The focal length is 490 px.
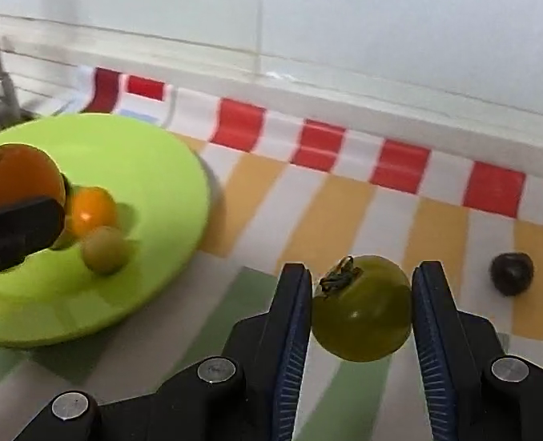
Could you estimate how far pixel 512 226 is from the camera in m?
0.323

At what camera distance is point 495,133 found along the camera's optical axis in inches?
13.24

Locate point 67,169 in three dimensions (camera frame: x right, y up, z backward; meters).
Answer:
(-0.157, 0.034, -0.353)

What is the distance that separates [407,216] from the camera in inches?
13.07

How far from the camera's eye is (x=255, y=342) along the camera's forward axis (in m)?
0.096

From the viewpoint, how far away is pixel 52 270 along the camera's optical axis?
0.281m

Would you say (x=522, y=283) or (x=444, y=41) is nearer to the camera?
(x=522, y=283)

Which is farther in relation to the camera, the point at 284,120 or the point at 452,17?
the point at 284,120

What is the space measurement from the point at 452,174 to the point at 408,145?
4.0 cm

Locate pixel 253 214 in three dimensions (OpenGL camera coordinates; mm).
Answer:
(-12, 4, -332)

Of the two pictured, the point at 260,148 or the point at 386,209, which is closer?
the point at 386,209

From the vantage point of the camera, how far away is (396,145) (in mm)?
363

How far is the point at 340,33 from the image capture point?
0.347 meters

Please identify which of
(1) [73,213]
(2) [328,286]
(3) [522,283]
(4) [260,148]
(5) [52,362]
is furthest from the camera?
(4) [260,148]

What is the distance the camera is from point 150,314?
26.8cm

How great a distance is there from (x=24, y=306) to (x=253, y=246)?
0.146 metres

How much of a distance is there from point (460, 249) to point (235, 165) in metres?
0.175

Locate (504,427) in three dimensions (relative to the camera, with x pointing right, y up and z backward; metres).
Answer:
(0.036, -0.035, -0.069)

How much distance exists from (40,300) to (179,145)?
6.00 inches

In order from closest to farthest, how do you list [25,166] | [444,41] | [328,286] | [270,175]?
[328,286] < [25,166] < [444,41] < [270,175]

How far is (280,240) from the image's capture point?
0.315 m

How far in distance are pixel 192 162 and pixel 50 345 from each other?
0.514 ft

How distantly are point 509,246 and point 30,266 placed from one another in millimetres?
311
